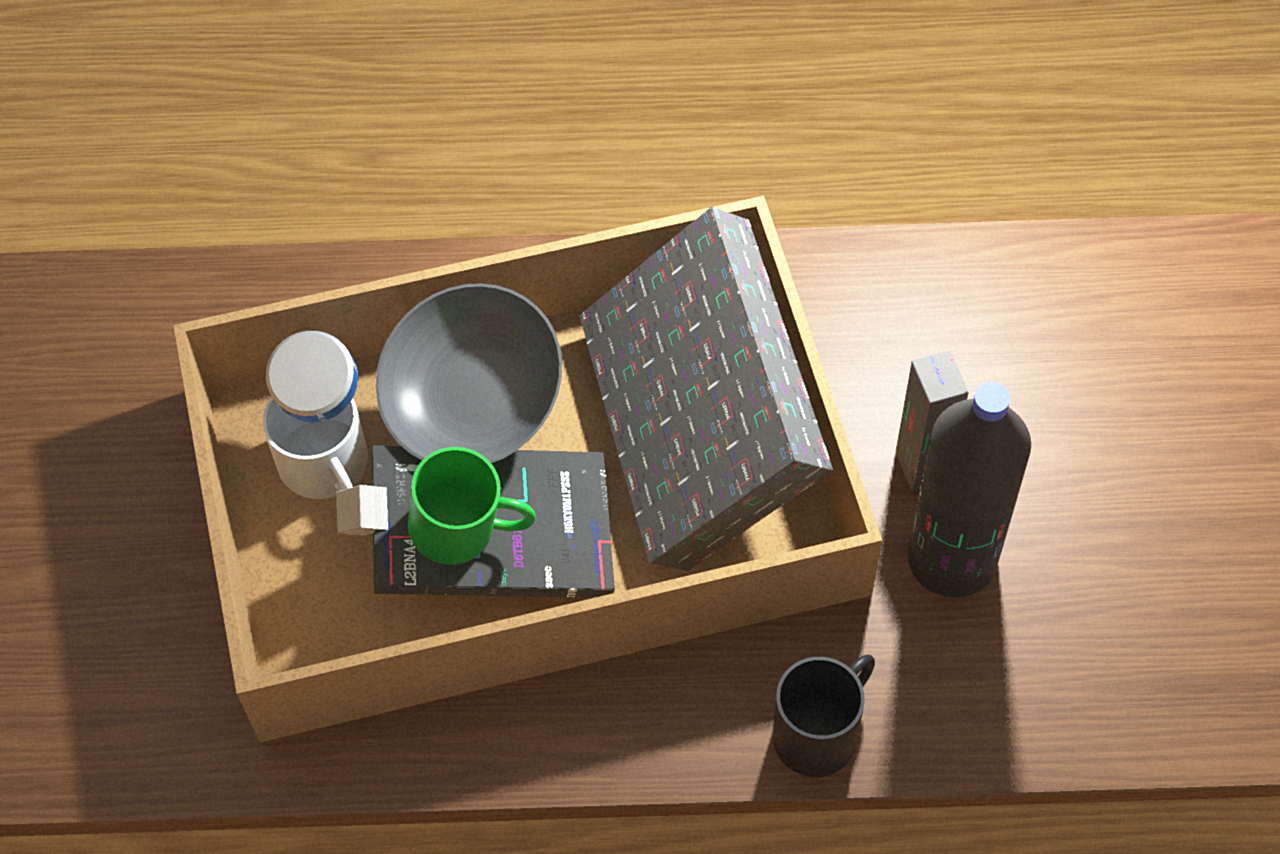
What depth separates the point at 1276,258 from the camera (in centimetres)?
225.8

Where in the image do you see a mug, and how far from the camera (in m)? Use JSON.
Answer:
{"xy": [820, 711], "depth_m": 2.013}

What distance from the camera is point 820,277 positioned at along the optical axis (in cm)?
225.6

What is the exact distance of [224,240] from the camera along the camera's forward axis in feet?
10.456

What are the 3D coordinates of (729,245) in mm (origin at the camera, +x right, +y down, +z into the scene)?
(86, -175, 2065)

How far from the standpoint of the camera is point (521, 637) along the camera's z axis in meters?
1.956

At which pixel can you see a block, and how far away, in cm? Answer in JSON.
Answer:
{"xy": [361, 510], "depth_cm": 200.3}

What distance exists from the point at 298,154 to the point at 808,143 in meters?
0.776

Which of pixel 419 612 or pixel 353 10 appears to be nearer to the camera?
pixel 419 612

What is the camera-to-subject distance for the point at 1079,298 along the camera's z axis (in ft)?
7.341

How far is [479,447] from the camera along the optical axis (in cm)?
208.0

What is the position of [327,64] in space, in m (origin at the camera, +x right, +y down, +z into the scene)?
(-0.488, -0.566, 3.347)

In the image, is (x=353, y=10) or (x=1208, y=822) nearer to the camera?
(x=1208, y=822)

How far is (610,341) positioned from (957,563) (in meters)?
0.416

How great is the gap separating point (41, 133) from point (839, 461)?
1745mm

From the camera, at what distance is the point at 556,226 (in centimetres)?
318.9

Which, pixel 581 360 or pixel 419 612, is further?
pixel 581 360

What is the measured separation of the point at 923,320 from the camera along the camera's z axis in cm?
222.8

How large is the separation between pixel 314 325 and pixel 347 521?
0.769ft
